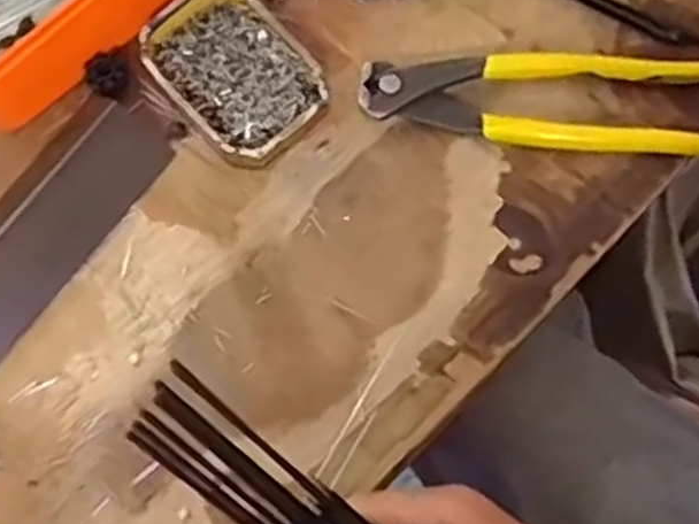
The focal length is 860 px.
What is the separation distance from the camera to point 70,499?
1.246 feet

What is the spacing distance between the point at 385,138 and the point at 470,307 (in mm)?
89

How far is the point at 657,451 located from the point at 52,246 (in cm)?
32.3

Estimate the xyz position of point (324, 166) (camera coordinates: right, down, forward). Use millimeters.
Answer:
(-12, -46, 405)

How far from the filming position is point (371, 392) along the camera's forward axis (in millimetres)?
381

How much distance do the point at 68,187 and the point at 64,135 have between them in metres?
0.026

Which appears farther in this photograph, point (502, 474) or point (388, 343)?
point (502, 474)

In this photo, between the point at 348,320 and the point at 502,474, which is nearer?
the point at 348,320

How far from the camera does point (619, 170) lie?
397 mm

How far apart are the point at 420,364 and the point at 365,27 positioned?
0.167 meters

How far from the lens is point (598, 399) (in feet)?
1.519

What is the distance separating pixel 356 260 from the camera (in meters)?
0.395

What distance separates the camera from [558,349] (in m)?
0.472

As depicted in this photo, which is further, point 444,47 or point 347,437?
point 444,47

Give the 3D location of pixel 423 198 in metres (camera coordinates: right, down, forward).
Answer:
(0.035, -0.030, 0.401)

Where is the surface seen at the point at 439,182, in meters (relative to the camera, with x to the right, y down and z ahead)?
(0.043, -0.038, 0.403)

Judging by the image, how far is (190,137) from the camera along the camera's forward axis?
41.2 centimetres

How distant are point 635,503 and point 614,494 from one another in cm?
1.1

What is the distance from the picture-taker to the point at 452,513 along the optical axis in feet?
1.175

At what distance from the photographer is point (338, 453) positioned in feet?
1.217

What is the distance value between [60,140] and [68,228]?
41mm
